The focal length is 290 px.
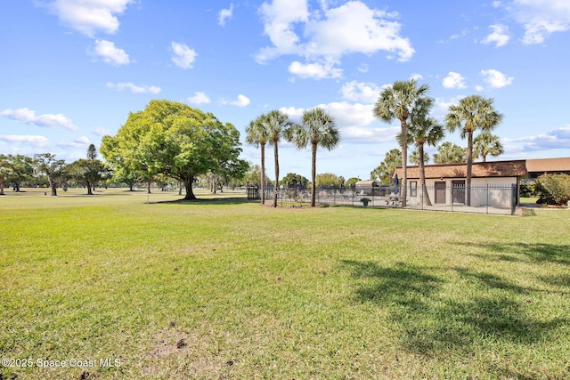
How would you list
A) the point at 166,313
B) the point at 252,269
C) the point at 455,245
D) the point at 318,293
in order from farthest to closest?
the point at 455,245 > the point at 252,269 > the point at 318,293 > the point at 166,313

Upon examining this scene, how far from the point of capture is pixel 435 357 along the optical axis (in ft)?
9.22

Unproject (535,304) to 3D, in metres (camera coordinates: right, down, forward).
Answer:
(3.50, 1.60, 4.03)

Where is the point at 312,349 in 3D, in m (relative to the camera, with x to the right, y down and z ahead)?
(0.28, 1.62, 2.93)

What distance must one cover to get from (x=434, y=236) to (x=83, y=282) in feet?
31.6

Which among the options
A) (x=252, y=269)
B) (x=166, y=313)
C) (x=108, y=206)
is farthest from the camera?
(x=108, y=206)

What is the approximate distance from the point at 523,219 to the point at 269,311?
15927 mm

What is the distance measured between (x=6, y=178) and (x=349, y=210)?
6706 centimetres

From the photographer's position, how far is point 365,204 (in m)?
24.4

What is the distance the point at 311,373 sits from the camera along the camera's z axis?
2568mm

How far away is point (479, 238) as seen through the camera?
921 centimetres

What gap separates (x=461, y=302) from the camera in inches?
162

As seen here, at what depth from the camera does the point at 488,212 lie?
60.4ft

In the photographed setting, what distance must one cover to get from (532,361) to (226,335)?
3.04 meters

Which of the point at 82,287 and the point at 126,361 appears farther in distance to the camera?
the point at 82,287

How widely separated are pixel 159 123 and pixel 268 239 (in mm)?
25988

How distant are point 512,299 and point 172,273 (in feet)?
18.1

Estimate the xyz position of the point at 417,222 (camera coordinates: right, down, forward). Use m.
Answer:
(6.20, 1.50, 13.52)

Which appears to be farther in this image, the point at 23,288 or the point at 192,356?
the point at 23,288

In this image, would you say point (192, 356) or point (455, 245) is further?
point (455, 245)

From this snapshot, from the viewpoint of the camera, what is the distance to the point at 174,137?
2902 cm

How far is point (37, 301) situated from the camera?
409 cm

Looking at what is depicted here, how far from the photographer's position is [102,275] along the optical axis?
207 inches
